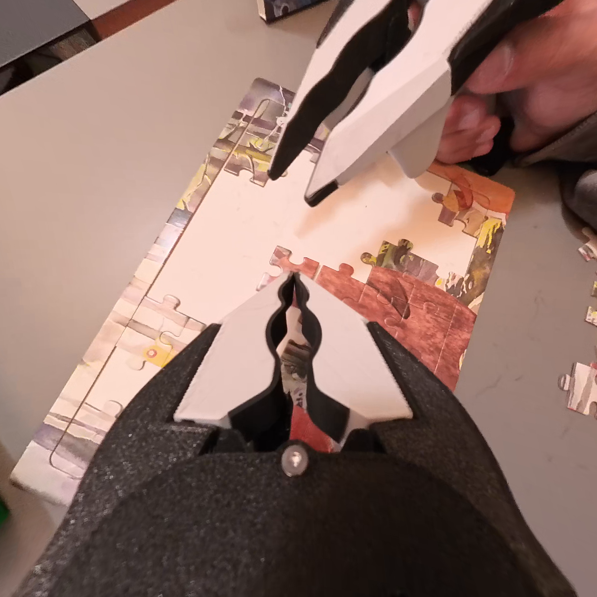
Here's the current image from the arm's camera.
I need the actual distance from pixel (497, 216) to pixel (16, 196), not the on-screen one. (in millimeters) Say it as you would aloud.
three hundred thirty-two millimetres
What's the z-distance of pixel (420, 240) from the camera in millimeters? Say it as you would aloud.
one hundred seventy-eight millimetres
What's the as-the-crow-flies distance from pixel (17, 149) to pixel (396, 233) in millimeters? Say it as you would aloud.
two hundred sixty-five millimetres
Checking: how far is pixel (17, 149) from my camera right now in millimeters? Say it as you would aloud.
one hundred seventy millimetres
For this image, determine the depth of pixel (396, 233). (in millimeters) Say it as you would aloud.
one hundred seventy-eight millimetres
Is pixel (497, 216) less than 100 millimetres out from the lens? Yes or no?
no
